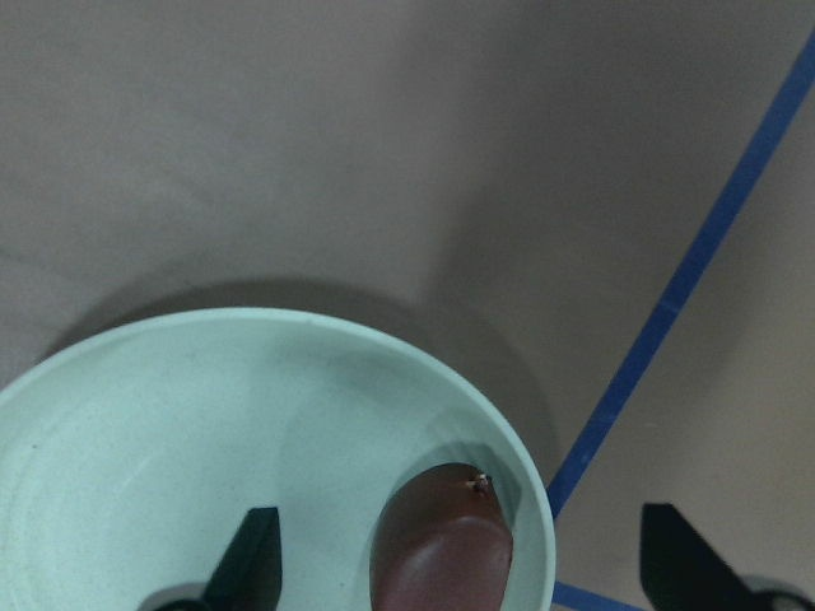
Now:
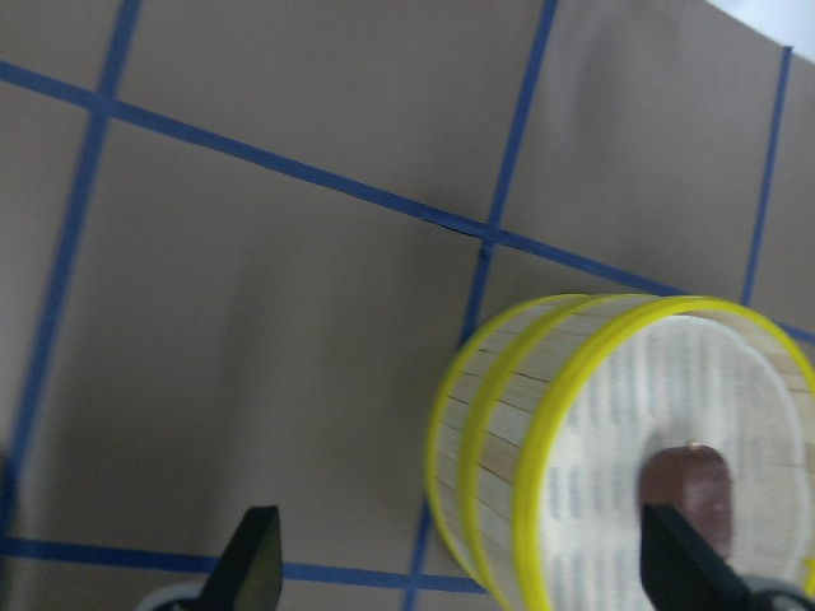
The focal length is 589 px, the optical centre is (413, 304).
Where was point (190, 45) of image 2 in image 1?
out of view
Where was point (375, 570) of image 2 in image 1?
out of view
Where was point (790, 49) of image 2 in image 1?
out of view
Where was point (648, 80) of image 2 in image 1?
out of view
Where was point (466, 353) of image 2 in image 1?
out of view
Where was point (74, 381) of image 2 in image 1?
[673, 401]
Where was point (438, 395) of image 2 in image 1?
out of view
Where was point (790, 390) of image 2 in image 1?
out of view
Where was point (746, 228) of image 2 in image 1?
out of view
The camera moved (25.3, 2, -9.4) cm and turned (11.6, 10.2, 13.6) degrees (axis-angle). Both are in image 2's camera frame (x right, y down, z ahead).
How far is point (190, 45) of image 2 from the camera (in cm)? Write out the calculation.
Same point in image 1: out of view, so can't triangulate
Depth ≈ 33.6 cm
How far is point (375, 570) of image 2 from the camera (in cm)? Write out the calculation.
Same point in image 1: out of view, so can't triangulate
Depth ≈ 38.1 cm
